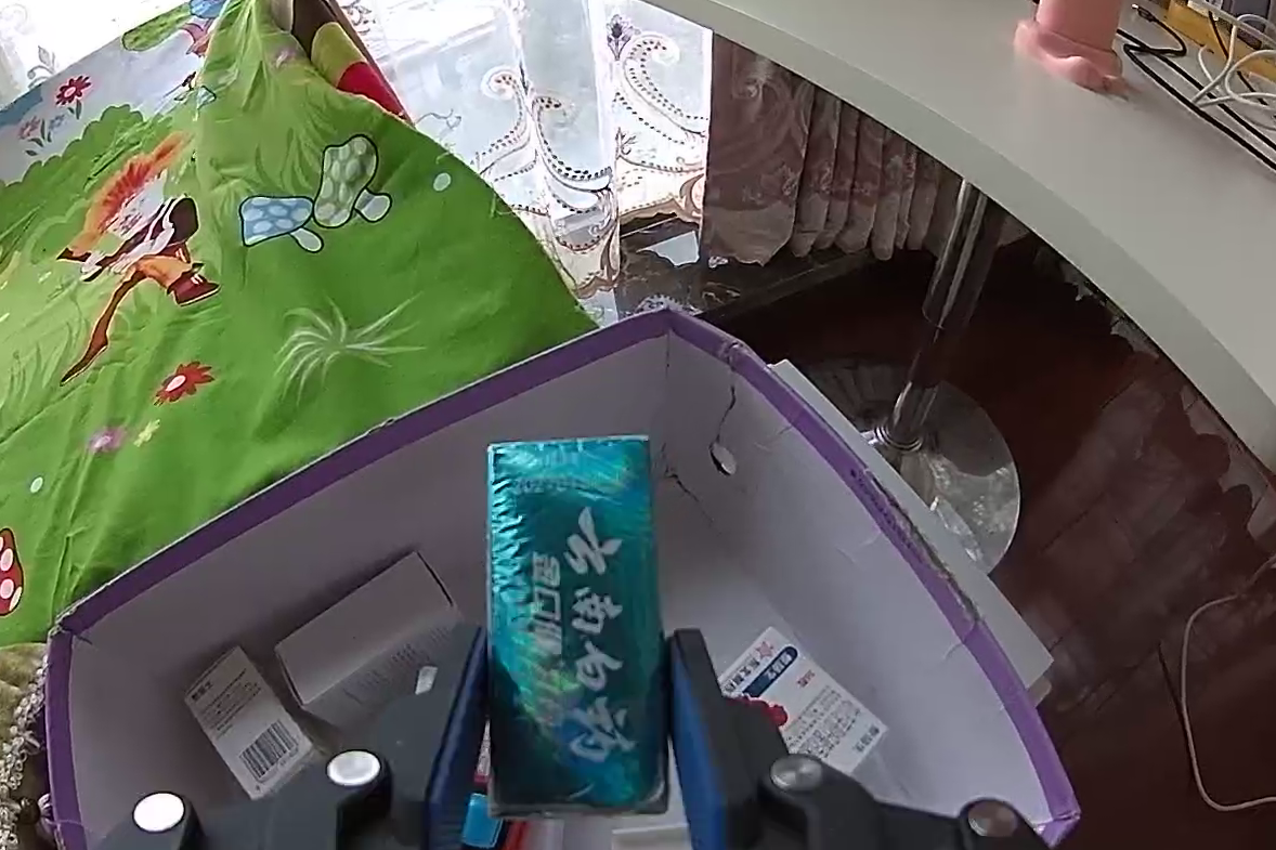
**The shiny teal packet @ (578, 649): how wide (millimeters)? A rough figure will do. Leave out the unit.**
30

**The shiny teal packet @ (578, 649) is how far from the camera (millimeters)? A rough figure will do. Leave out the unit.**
110

